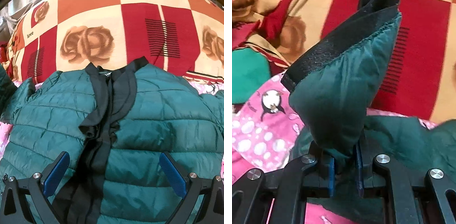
**Does the surface at (344, 84) lie farther from the camera than the surface at (311, 211)? Reply YES or NO.**
NO.

**Camera distance of the surface at (237, 94)?**
26.7 cm.

**Can you see whether the surface at (257, 148) or the surface at (323, 86) is farther from the camera?**
The surface at (257, 148).

